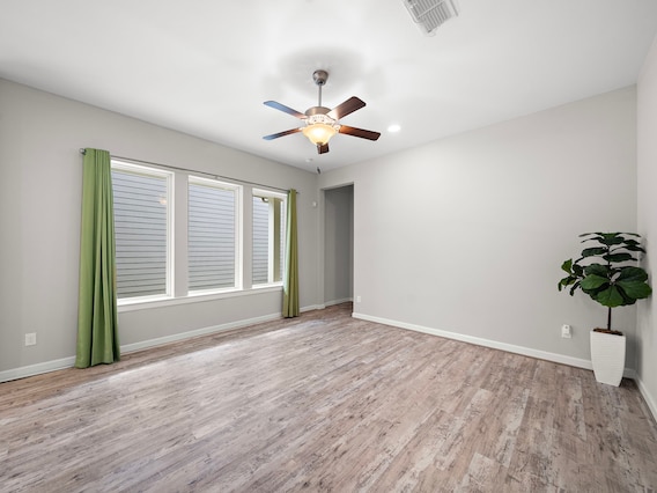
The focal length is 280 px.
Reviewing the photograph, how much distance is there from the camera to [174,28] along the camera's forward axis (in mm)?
2123

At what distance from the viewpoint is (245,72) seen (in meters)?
2.65

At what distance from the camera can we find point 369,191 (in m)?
5.16

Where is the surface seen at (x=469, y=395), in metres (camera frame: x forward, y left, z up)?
(2.55, -1.26, -1.33)

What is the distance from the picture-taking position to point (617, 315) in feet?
9.58

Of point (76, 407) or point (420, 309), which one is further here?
point (420, 309)

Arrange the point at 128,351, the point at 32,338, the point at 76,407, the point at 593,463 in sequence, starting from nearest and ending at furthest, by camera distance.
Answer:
the point at 593,463, the point at 76,407, the point at 32,338, the point at 128,351

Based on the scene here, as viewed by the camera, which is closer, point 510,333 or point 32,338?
point 32,338

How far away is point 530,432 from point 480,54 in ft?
9.76

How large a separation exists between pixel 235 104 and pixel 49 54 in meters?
1.58

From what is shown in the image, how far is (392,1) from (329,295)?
5.41 metres

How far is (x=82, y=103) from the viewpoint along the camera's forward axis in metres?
3.18

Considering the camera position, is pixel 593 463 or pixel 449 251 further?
pixel 449 251

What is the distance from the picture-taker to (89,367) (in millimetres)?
3061

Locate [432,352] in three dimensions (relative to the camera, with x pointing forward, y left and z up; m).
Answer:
(3.59, -1.31, -1.34)

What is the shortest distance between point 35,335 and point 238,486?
293 cm

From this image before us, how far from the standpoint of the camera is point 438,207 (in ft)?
14.1

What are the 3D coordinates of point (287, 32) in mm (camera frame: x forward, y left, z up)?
(2163, 317, 1641)

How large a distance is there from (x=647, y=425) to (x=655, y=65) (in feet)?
9.09

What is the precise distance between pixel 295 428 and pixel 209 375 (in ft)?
4.24

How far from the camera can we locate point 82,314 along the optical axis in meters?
3.06

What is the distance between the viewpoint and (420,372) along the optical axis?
119 inches

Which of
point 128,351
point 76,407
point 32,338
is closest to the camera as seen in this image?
point 76,407
